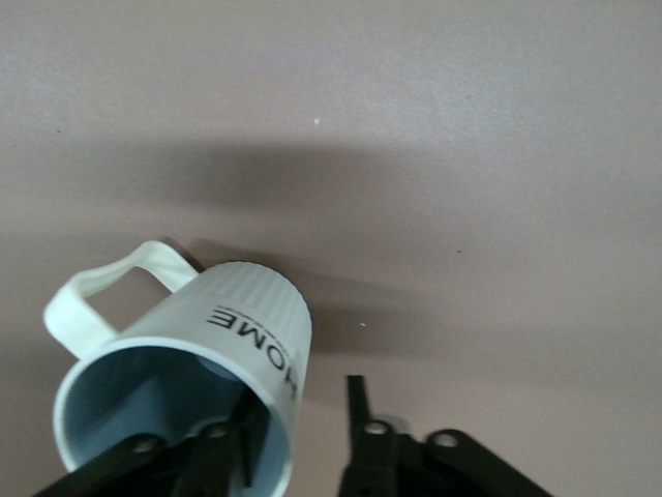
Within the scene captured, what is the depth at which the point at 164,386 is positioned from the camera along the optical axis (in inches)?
7.87

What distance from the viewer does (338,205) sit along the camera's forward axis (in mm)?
209

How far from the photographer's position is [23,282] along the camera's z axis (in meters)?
0.233

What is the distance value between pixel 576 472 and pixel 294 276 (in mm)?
211

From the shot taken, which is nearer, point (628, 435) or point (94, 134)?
point (94, 134)

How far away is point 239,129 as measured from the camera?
0.663ft

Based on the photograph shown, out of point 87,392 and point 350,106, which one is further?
point 350,106

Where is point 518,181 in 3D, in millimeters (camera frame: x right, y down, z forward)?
(93, -34, 200)

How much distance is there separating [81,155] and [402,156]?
16.9cm

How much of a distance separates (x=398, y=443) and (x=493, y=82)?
0.539ft

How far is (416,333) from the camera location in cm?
22.5

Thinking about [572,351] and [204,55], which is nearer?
[204,55]

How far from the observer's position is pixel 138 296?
0.757 feet

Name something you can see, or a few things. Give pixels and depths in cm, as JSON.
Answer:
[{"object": "off-white ribbed mug", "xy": [238, 331], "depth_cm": 14.8}]

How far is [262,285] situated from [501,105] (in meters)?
0.144

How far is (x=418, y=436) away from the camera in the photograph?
9.61 inches

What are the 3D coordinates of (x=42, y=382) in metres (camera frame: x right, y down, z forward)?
(-0.185, 0.084, 0.252)

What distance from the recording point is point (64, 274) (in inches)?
9.07
